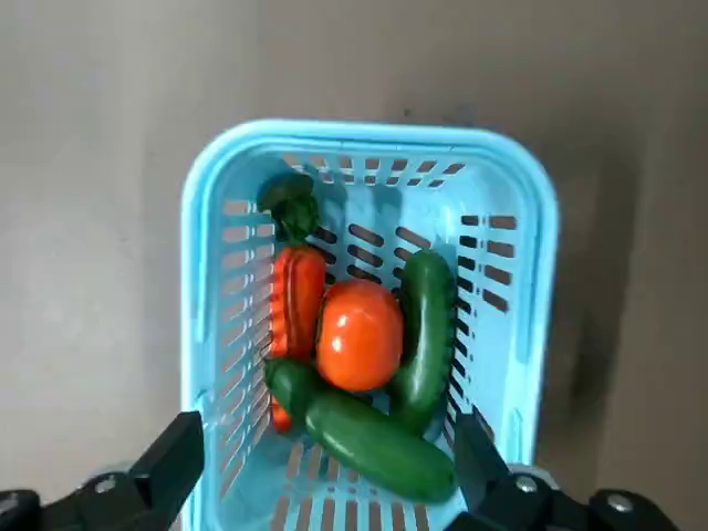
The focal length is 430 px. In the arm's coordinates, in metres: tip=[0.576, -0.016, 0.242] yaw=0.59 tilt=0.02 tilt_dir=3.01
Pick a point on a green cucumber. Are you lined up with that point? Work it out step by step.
Green cucumber: pixel (370, 443)
Going straight down, the gripper lands at: (348, 319)
Error right in the picture ~ 0.015 m
Error up in the picture ~ -0.092 m
Picture right, in the arm's axes = (cos(yaw), sin(yaw)) = (cos(0.59), sin(0.59)) = (0.831, 0.556)
Picture up, in the arm's axes = (-sin(yaw), cos(yaw)) = (-0.556, 0.831)
Move = error right * picture right + error up * picture up = 0.015 * (0.831, 0.556) + (-0.092) * (-0.556, 0.831) = (0.064, -0.068) m
Goal = tip + move = (0.576, -0.016) + (0.064, -0.068) = (0.640, -0.084) m
Distance to move = sqrt(0.064**2 + (-0.068)**2) = 0.093 m
Lined up (within 0.02 m)? 0.093 >= 0.02, so no
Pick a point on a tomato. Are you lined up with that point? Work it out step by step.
Tomato: pixel (360, 343)
Going straight down, the gripper lands at: (348, 319)
Error right in the picture ~ 0.009 m
Error up in the picture ~ -0.018 m
Picture right, in the arm's axes = (cos(yaw), sin(yaw)) = (cos(0.59), sin(0.59)) = (0.831, 0.556)
Picture up, in the arm's axes = (-sin(yaw), cos(yaw)) = (-0.556, 0.831)
Move = error right * picture right + error up * picture up = 0.009 * (0.831, 0.556) + (-0.018) * (-0.556, 0.831) = (0.017, -0.010) m
Goal = tip + move = (0.576, -0.016) + (0.017, -0.010) = (0.593, -0.026) m
Distance to move = sqrt(0.017**2 + (-0.010)**2) = 0.01972 m
Lined up (within 0.02 m)? 0.01972 < 0.02, so yes
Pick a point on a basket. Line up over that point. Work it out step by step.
Basket: pixel (466, 194)
Going straight down, the gripper lands at: (348, 319)
Error right in the picture ~ 0.085 m
Error up in the picture ~ 0.090 m
Picture right, in the arm's axes = (cos(yaw), sin(yaw)) = (cos(0.59), sin(0.59)) = (0.831, 0.556)
Picture up, in the arm's axes = (-sin(yaw), cos(yaw)) = (-0.556, 0.831)
Move = error right * picture right + error up * picture up = 0.085 * (0.831, 0.556) + 0.090 * (-0.556, 0.831) = (0.021, 0.122) m
Goal = tip + move = (0.576, -0.016) + (0.021, 0.122) = (0.597, 0.106) m
Distance to move = sqrt(0.021**2 + 0.122**2) = 0.124 m
Lined up to begin with (within 0.02 m)? 0.124 >= 0.02, so no
